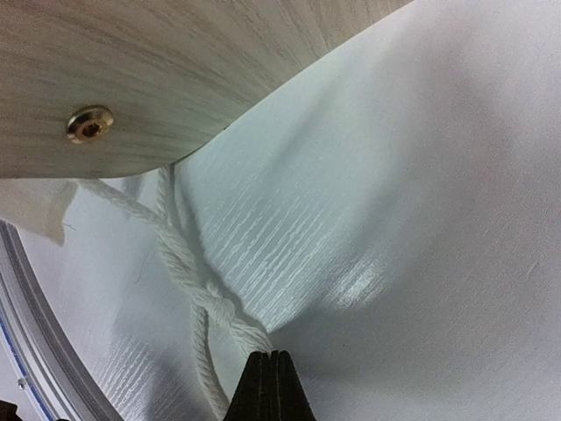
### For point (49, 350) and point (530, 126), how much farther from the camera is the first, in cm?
9.9cm

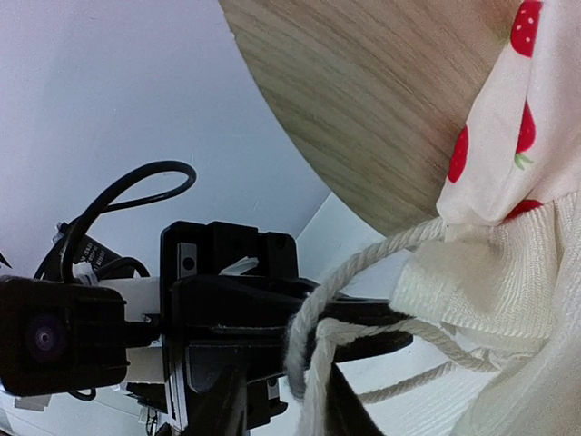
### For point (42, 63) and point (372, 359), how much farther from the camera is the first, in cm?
8.7cm

